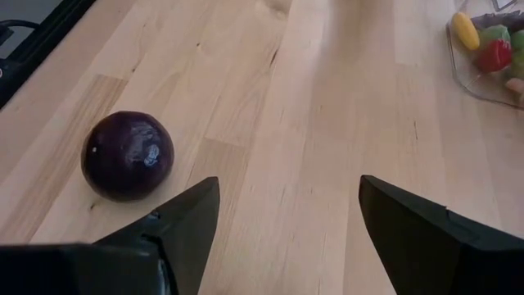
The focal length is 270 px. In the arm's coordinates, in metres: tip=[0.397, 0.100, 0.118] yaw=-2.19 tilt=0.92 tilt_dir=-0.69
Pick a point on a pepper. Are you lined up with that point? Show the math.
Pepper: pixel (494, 60)
Spot straight below the gripper: (260, 250)
Gap right in the image ≈ 0.286 m
Gap up in the image ≈ 0.221 m
Image right, in the arm's axes = (cos(yaw), sin(yaw)) = (cos(-2.19), sin(-2.19)) = (-0.580, -0.814)
Image up, in the arm's axes = (-sin(yaw), cos(yaw)) = (0.814, -0.580)
Move = gap right · image right + gap up · image up = 0.286 · (-0.580, -0.814) + 0.221 · (0.814, -0.580) = (0.014, -0.361) m
New position = tip + move = (0.397, 0.100) + (0.014, -0.361) = (0.411, -0.261) m
Distance to move = √(0.014² + (-0.361)²) = 0.361 m
Lined up (within 0.02 m)? 0.361 ≥ 0.02, so no
